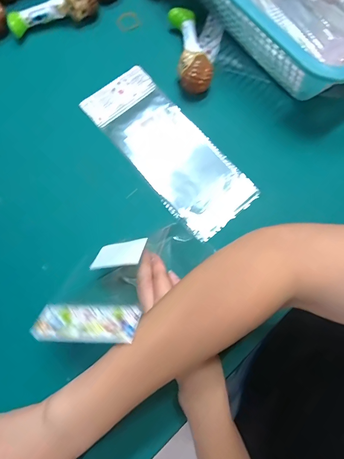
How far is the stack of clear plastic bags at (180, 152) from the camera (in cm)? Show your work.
Edges: (105, 85), (233, 219)
True size ≈ 24.3 cm
Size in pixels = sqrt((233 - 105)^2 + (219 - 85)^2) = 185 px
Focal length ≈ 290 px
Distance from the camera = focal length * true size / size in pixels = 290 * 24.3 / 185 = 38.1 cm
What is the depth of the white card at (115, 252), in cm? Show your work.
Edges: (90, 269), (147, 238)
True size ≈ 7.0 cm
Size in pixels = sqrt((147 - 90)^2 + (269 - 238)^2) = 65 px
Distance from the camera = focal length * true size / size in pixels = 290 * 7.0 / 65 = 31.2 cm
